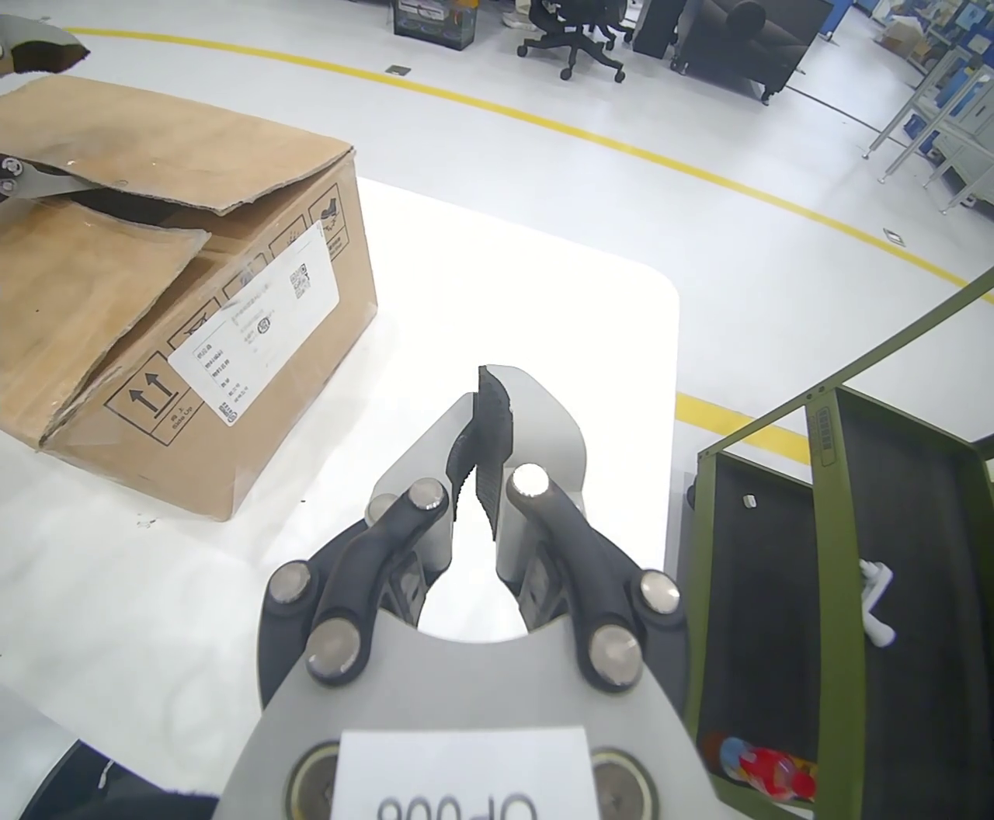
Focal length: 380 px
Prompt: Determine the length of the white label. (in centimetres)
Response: 13

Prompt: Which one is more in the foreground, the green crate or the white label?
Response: white label

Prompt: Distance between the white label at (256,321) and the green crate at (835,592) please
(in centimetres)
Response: 73

